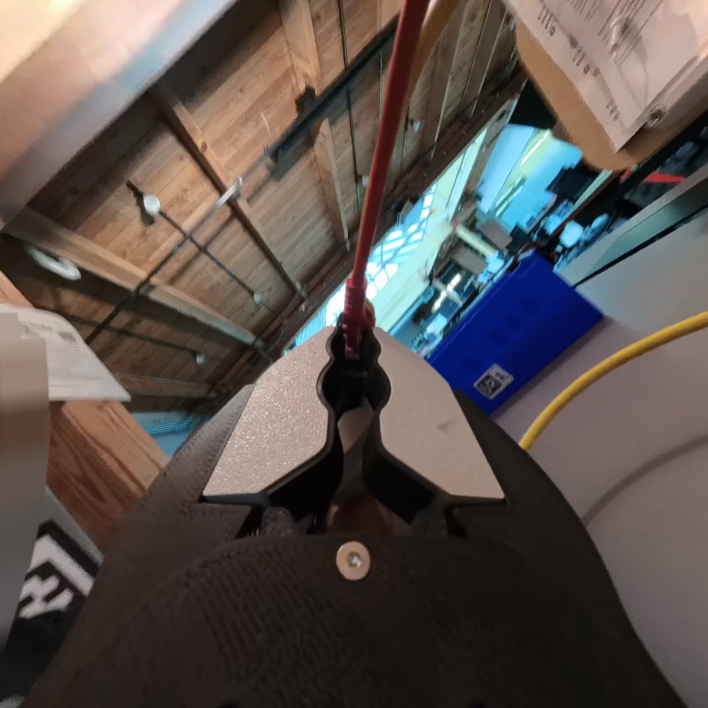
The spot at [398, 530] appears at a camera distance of 19.1 cm.
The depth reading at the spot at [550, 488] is 6.6 cm.
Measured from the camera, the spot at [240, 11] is 217.8 cm away.
